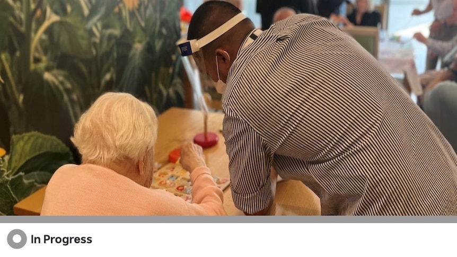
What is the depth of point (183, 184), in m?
1.641
